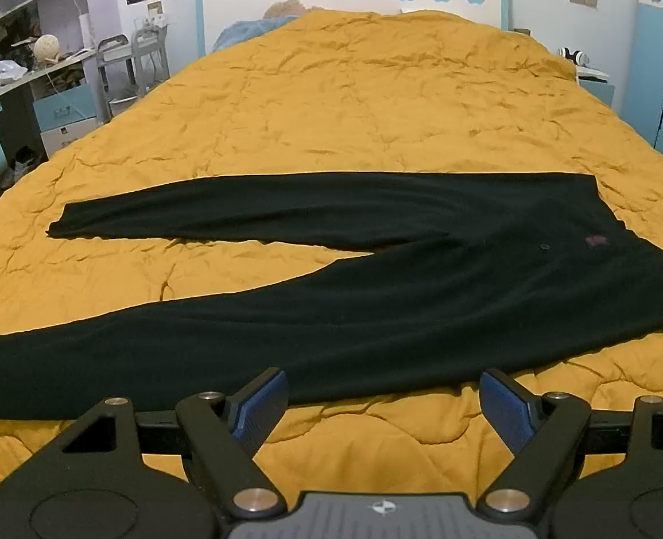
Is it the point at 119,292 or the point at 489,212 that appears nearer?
the point at 119,292

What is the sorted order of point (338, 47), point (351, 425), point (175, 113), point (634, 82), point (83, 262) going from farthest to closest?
1. point (634, 82)
2. point (338, 47)
3. point (175, 113)
4. point (83, 262)
5. point (351, 425)

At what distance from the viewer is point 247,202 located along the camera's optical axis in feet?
2.04

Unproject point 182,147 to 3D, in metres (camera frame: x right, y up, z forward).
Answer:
(-0.323, 0.260, 0.854)

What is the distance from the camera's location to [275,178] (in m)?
0.67

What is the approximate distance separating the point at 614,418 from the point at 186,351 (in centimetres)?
32.8

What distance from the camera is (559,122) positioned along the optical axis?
875mm

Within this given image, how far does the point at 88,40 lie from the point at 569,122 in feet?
7.07

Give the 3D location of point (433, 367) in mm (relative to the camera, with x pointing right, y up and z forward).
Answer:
(75, -74, 309)

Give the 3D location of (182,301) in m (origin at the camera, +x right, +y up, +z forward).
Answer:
(-0.154, -0.032, 0.420)

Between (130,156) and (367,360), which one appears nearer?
(367,360)

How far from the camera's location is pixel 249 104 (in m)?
1.10

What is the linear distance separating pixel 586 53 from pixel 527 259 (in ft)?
6.79

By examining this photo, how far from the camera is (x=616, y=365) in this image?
29.1cm

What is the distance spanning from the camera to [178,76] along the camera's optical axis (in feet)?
3.97

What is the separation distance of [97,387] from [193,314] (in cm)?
12.0

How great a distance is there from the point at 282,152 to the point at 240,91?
0.55 metres

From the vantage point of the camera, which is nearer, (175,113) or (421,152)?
(421,152)

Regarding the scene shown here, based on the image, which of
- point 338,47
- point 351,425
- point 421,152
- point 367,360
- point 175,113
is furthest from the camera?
point 338,47

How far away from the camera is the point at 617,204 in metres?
0.57

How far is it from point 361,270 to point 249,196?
26.8cm

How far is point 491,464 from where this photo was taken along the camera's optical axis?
9.88 inches

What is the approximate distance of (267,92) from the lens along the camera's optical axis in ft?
3.87
